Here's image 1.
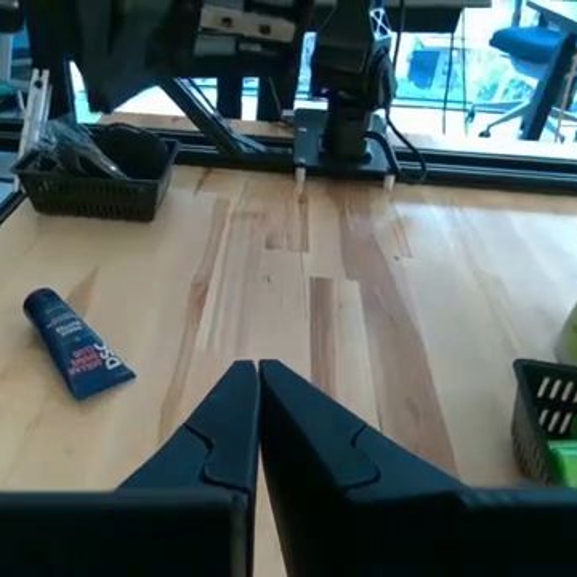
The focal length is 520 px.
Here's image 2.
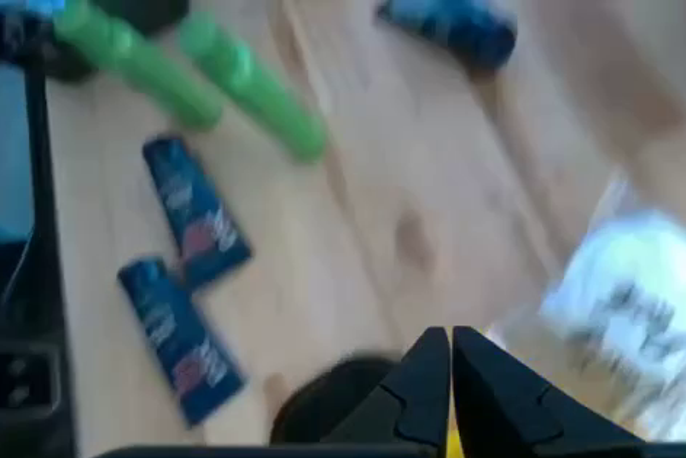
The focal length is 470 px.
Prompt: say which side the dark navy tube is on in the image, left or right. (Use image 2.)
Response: Left

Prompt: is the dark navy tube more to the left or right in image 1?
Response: Left

